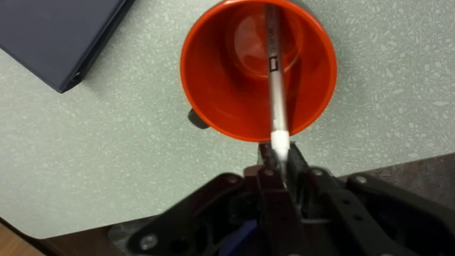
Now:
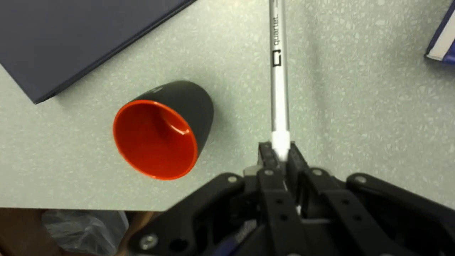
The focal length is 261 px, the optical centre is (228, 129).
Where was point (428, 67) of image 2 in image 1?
out of view
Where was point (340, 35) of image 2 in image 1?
out of view
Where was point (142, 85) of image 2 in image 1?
[192, 22]
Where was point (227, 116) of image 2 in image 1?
[331, 27]
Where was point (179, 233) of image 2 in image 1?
on the gripper
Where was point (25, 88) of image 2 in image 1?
[43, 73]
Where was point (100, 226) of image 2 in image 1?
hidden
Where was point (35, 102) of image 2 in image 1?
[59, 90]
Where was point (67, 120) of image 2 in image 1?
[106, 109]
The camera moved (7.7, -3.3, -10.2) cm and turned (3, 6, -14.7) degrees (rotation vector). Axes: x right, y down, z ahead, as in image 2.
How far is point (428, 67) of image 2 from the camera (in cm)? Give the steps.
Match in image 1: out of view, so can't triangulate
Estimated depth: about 24.1 cm
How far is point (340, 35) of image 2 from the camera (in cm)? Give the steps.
Match in image 1: out of view, so can't triangulate
Estimated depth: about 24.7 cm
